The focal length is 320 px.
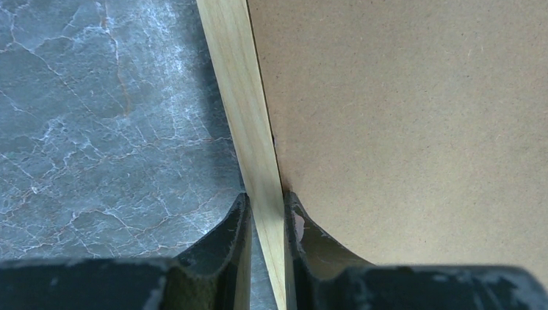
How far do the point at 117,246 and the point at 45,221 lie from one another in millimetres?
35

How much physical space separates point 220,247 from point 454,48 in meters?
0.116

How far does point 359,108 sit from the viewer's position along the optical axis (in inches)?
5.34

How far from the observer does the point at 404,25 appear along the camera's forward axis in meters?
0.119

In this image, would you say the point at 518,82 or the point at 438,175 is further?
the point at 438,175

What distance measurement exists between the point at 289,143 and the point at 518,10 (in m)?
0.101

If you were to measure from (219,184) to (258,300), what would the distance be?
93 mm

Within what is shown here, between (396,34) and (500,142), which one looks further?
(500,142)

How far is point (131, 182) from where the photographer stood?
0.476 feet

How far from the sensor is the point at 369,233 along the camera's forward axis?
6.84 inches

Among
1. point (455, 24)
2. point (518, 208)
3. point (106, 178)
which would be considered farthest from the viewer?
point (518, 208)

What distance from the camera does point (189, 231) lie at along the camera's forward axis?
16.4 cm

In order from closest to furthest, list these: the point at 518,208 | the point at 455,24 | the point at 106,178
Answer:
the point at 455,24
the point at 106,178
the point at 518,208

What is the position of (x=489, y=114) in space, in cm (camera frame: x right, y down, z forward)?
(9.6, -1.8, 14.1)

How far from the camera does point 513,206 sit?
172 mm

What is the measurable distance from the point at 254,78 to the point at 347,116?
0.045 meters

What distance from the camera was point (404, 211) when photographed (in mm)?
167

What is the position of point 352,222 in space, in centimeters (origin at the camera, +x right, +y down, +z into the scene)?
(4.2, 3.6, 16.9)

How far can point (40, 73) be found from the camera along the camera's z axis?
117 mm

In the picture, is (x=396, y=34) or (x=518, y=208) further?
(x=518, y=208)

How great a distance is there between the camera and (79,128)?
0.130m

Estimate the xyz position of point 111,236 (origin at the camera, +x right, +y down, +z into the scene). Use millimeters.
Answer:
(-83, 42, 160)

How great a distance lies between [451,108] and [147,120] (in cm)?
13.0
